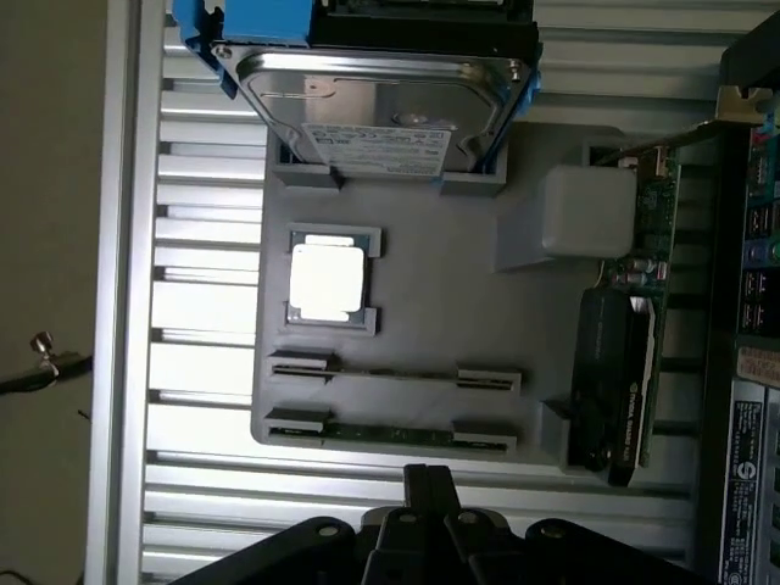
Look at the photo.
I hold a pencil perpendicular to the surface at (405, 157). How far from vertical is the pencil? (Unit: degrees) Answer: 89
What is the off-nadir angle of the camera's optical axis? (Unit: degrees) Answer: 2
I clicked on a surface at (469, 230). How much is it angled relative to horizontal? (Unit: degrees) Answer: 1
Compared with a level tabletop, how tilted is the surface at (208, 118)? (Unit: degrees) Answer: 0
